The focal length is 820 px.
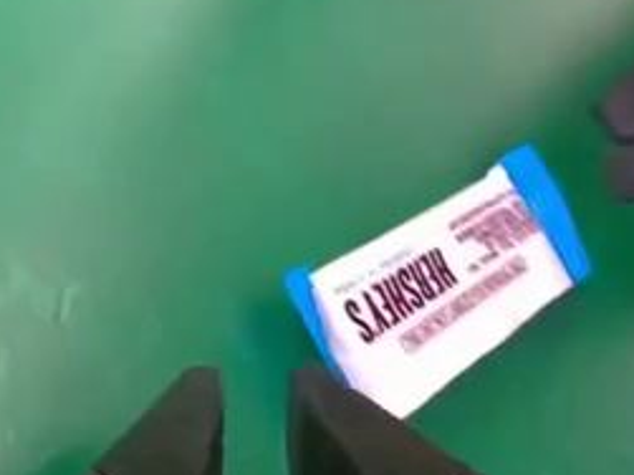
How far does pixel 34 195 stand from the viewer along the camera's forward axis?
0.12 metres

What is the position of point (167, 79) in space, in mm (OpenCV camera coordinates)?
(-27, -29, 148)

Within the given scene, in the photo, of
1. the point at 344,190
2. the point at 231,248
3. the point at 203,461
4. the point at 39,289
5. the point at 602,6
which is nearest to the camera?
the point at 203,461

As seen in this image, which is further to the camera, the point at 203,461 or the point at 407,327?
the point at 407,327

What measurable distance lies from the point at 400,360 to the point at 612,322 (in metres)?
0.07

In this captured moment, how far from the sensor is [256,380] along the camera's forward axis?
0.447 feet

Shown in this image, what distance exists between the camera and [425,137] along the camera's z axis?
0.607 ft

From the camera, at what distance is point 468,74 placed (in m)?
0.20

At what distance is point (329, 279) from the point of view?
14.5 centimetres

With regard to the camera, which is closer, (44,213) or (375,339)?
(44,213)

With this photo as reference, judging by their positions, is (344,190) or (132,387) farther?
(344,190)

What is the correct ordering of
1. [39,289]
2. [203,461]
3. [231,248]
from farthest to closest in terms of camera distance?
[231,248] → [39,289] → [203,461]

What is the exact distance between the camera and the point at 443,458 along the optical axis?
0.08 meters

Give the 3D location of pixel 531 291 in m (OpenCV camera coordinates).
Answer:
(0.044, 0.011, 0.178)

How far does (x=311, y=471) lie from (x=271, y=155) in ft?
0.26

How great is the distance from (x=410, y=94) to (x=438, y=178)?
2.0 cm

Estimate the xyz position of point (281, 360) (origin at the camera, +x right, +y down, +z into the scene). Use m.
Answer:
(-0.006, 0.021, 0.141)

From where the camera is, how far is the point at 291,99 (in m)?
0.17

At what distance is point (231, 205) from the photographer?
0.15 meters

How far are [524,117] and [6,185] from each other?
133mm

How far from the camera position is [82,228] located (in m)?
0.13

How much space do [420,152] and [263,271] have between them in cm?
5.4

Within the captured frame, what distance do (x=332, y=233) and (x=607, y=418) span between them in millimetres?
77
